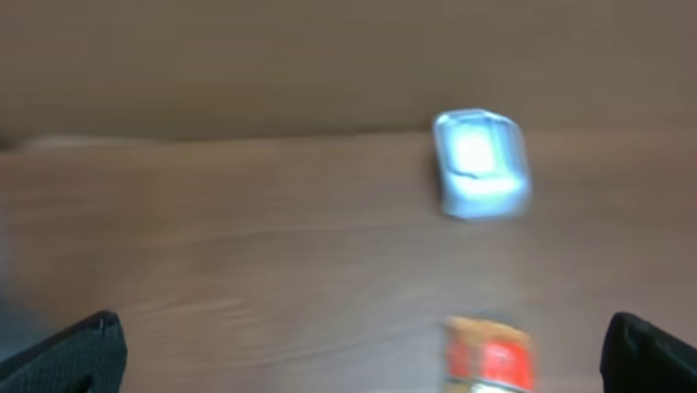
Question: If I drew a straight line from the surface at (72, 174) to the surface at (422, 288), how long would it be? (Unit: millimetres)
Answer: 531 mm

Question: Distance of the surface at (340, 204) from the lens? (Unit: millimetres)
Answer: 639 mm

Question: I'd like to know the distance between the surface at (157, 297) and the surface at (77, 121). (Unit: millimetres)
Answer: 332 mm

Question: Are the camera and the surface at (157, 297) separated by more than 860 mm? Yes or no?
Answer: No

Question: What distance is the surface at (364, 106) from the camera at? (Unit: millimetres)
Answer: 671 mm

